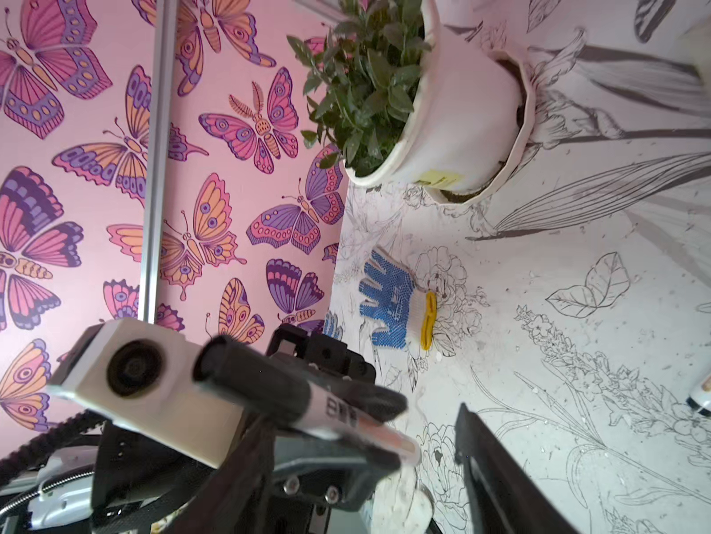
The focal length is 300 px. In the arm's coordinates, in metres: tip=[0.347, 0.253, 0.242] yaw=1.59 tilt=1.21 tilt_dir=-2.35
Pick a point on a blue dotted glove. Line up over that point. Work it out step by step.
Blue dotted glove: at (390, 301)
Going straight down, the gripper lands at: (666, 384)
Gap right in the picture ~ -0.321 m
Gap up in the picture ~ 0.092 m
Picture right, in the arm's axes = (cos(yaw), sin(yaw)) = (cos(1.59), sin(1.59)) = (-0.019, 1.000)
Picture up, in the arm's axes = (-sin(yaw), cos(yaw)) = (-1.000, -0.019)
Move = gap right * picture right + gap up * picture up = -0.321 * (-0.019, 1.000) + 0.092 * (-1.000, -0.019) = (-0.086, -0.323) m
New position = tip + move = (0.347, 0.253) + (-0.086, -0.323) = (0.261, -0.070) m
Length of the move = sqrt((-0.086)**2 + (-0.323)**2) = 0.334 m
Already lined up (within 0.02 m)? 0.334 >= 0.02, so no
